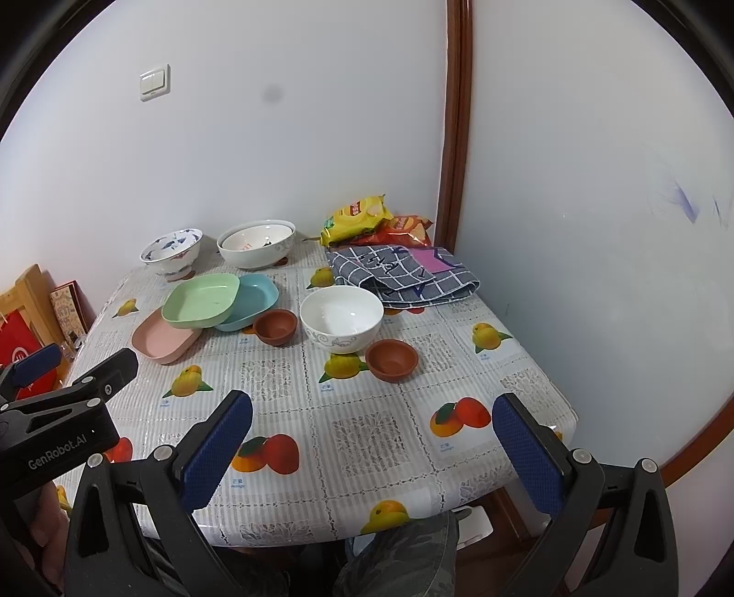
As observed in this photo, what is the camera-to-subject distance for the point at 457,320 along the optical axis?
0.496m

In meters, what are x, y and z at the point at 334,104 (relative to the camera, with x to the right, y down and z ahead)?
(-0.097, -0.531, 0.573)

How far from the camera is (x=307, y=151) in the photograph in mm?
635

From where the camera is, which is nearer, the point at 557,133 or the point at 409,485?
the point at 409,485

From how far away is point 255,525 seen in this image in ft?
0.712

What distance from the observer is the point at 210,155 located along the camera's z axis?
1.834ft

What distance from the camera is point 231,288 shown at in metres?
0.470

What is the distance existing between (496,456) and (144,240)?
961mm

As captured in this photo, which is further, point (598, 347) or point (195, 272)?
point (195, 272)

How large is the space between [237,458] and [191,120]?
29.75 inches

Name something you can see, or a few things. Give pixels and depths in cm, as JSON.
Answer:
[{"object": "plates", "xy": [202, 303], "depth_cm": 45.4}]

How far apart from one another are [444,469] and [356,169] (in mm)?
715

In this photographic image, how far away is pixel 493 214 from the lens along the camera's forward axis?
63.6 cm

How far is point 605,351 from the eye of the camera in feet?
1.223

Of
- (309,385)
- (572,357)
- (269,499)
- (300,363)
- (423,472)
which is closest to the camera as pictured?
(269,499)

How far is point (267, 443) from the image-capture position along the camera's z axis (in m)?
0.299

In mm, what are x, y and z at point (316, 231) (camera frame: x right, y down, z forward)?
(-160, -231, 772)

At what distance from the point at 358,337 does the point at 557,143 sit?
51.6 cm
